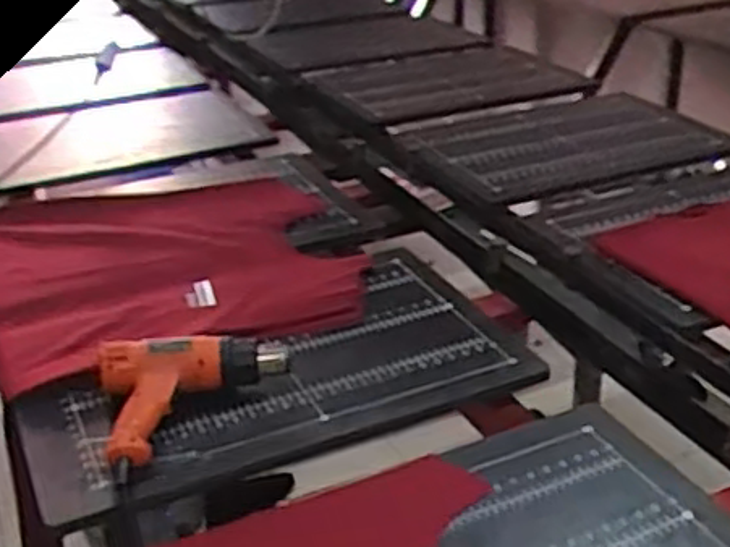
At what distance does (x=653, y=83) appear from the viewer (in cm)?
276.4

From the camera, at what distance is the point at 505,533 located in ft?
2.996

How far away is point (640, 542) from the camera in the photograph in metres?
0.895

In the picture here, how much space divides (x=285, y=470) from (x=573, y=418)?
31.6 centimetres

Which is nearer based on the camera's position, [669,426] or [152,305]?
[669,426]

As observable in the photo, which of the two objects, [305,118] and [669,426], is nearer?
[669,426]

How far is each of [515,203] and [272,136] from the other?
508 mm

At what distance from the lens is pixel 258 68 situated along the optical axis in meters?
2.176

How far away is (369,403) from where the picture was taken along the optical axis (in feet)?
3.645

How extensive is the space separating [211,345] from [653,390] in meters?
0.495

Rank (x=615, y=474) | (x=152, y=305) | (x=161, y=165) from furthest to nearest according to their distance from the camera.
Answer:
(x=161, y=165), (x=152, y=305), (x=615, y=474)

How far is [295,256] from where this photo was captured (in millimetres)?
1420

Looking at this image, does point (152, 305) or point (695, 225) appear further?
point (695, 225)

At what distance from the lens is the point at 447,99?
2.038 metres

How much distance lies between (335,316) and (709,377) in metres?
0.466

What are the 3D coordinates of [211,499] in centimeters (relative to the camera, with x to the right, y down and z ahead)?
(-15.8, 23.2, 100.5)

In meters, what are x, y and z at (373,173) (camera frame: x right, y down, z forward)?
(0.014, -0.172, 1.675)

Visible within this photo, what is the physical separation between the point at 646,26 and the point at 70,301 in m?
1.765

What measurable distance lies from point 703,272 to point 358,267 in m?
0.464

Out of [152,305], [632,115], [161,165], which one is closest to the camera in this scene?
[152,305]

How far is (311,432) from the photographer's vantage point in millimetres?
1057

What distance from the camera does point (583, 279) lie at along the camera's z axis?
52.67 inches

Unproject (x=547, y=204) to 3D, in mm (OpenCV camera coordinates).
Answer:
(299, -113, 1583)
